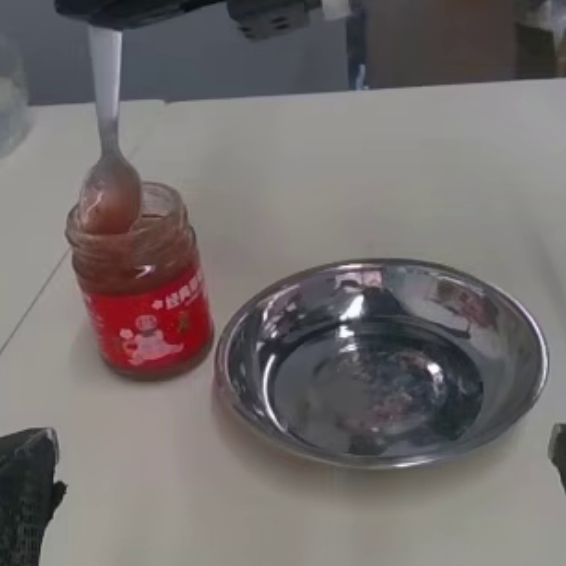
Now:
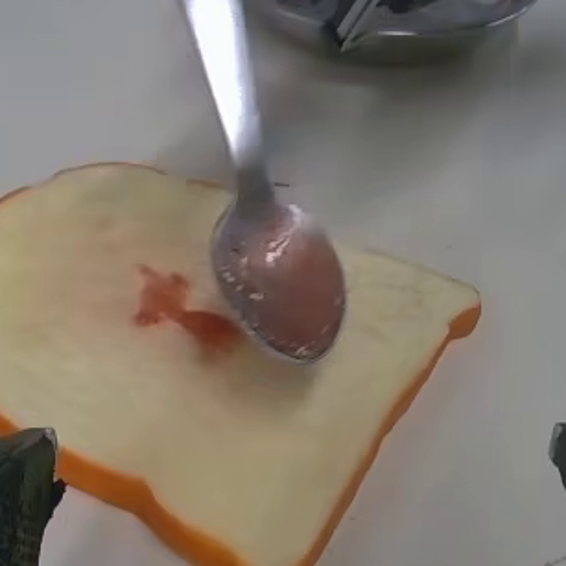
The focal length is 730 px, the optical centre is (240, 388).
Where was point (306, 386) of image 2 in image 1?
out of view
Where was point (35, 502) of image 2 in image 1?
on the gripper
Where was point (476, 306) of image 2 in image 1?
out of view
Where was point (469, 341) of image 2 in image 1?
out of view
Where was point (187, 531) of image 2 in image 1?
out of view
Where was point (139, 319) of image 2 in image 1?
out of view
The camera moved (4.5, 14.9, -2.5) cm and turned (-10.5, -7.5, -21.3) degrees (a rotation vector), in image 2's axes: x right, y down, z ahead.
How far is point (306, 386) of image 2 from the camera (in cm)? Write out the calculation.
Same point in image 1: out of view, so can't triangulate
Depth by eye ≈ 18.2 cm
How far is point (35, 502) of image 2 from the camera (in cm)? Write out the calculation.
Same point in image 1: it moves with the camera, so can't triangulate
Depth by eye ≈ 9.4 cm
